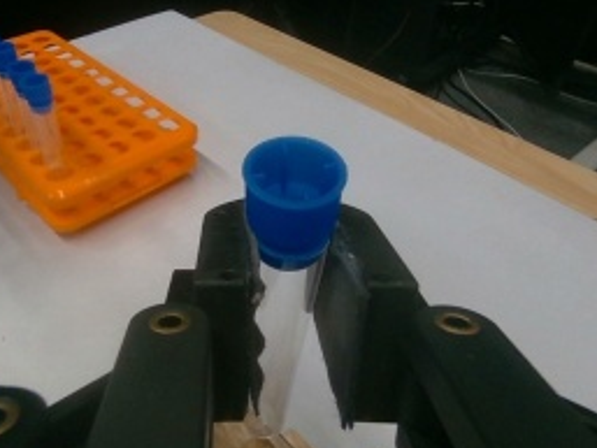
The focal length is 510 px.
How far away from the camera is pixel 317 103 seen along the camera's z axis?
1.642 ft

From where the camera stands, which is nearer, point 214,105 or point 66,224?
point 66,224

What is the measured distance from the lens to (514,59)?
82.08 inches

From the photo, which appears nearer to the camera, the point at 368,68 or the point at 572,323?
the point at 572,323

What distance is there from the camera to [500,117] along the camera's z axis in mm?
1772

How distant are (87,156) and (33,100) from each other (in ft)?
0.242

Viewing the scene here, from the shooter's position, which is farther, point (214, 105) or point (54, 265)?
point (214, 105)

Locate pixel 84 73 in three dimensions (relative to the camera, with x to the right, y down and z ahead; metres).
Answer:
(-0.186, -0.131, 0.417)

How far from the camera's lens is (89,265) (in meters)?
0.322

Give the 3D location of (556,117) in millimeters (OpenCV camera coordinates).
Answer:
(852, -358, 1797)

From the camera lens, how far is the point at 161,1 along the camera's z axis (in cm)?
139.8

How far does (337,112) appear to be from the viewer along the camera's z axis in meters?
0.491

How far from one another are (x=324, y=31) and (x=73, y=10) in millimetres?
782

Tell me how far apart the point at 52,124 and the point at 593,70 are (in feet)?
7.265

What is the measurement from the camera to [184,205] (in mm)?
375

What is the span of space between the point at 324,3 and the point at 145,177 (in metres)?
1.386

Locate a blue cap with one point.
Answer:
(296, 196)

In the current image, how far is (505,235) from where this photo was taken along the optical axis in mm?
386
